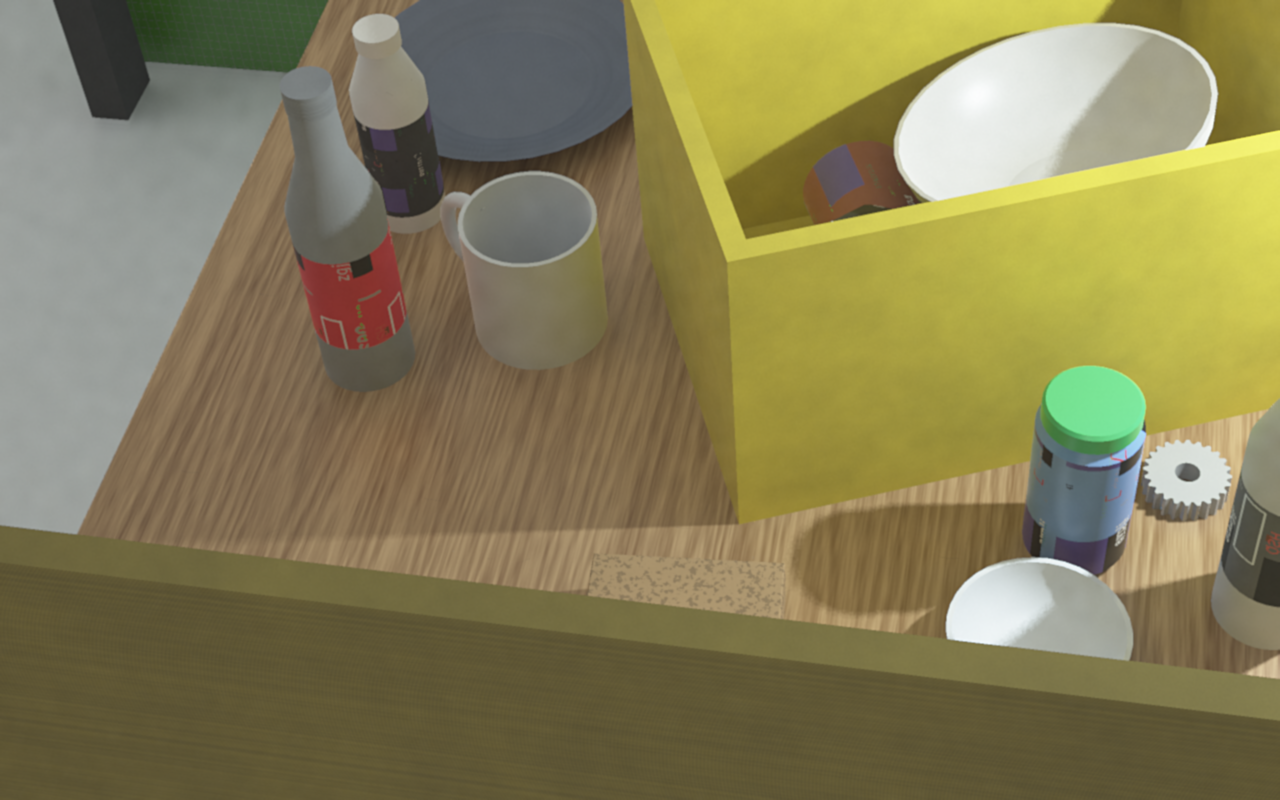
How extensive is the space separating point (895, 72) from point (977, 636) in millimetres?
388

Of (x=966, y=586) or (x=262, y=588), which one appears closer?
(x=262, y=588)

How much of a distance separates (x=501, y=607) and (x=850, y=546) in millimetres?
399

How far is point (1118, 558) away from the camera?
120.5 centimetres

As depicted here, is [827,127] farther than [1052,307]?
Yes

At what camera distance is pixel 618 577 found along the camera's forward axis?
1.187 meters

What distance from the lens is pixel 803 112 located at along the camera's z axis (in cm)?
135.5

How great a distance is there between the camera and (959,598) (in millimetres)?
1165

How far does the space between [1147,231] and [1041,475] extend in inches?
5.77

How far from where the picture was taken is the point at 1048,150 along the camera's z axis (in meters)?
1.319

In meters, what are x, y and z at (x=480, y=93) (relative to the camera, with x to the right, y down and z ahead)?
(-0.118, -0.226, 1.532)

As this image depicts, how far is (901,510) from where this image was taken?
4.100ft

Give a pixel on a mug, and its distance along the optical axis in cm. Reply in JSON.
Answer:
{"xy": [538, 295], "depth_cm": 129.7}

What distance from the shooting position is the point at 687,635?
863 millimetres

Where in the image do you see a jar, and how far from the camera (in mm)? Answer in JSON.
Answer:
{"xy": [1084, 468], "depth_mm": 1131}

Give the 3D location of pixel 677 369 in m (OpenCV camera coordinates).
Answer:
(0.024, -0.020, 1.339)

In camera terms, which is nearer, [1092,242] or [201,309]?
[1092,242]

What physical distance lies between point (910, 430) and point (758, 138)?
0.249 m

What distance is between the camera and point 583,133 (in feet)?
4.825
